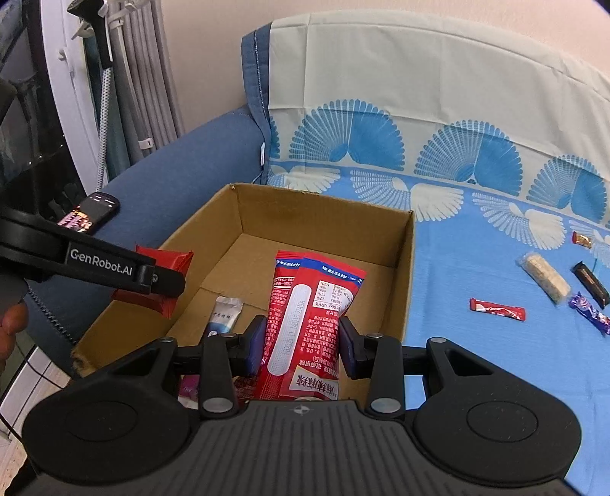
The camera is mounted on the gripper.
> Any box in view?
yes
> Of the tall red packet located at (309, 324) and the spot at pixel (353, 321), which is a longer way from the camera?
The spot at pixel (353, 321) is further.
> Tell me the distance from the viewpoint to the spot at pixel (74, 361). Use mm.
It's about 196 mm away.
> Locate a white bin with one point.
The camera can't see the white bin from here.
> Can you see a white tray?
no
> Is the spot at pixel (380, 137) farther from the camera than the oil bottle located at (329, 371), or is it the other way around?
I don't see any oil bottle in this image.
